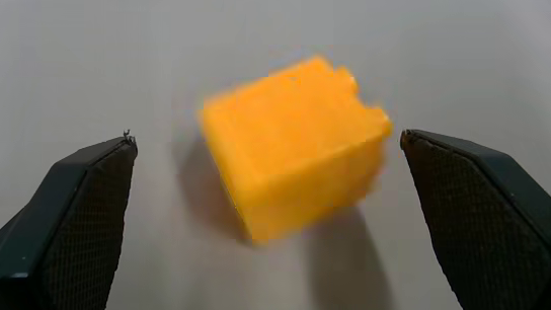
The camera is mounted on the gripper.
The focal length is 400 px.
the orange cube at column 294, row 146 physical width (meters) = 0.045
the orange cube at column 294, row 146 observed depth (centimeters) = 9.9
